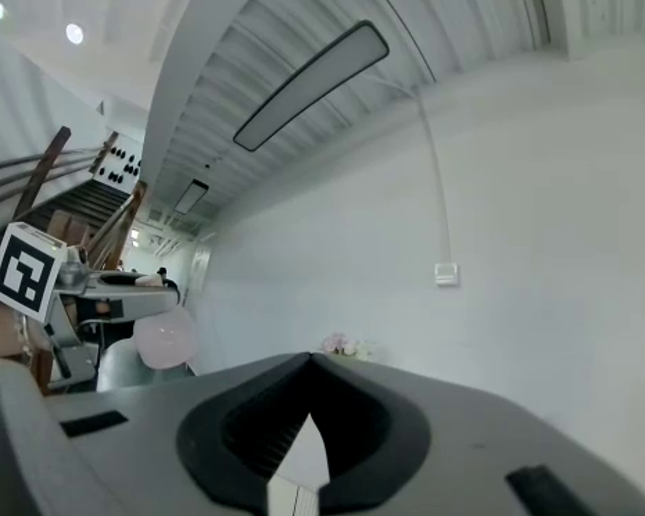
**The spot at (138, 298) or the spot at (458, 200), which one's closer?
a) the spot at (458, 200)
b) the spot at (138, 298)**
b

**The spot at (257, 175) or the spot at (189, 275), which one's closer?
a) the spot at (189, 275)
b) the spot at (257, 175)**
b

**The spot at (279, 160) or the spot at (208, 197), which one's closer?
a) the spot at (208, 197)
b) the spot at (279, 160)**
b

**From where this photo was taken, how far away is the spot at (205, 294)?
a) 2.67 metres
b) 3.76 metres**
a

